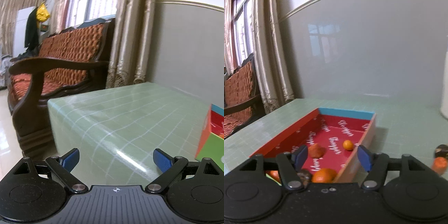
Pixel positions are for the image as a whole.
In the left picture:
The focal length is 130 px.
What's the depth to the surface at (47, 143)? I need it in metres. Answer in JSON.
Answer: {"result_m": 0.67}
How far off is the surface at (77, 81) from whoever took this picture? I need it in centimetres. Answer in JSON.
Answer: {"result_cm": 83}
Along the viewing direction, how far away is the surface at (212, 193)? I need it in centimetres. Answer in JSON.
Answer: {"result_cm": 4}
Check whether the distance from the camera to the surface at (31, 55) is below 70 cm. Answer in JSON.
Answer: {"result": false}
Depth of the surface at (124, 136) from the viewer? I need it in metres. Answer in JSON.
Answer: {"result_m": 0.21}
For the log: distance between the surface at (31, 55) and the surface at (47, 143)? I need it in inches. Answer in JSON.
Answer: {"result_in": 64}
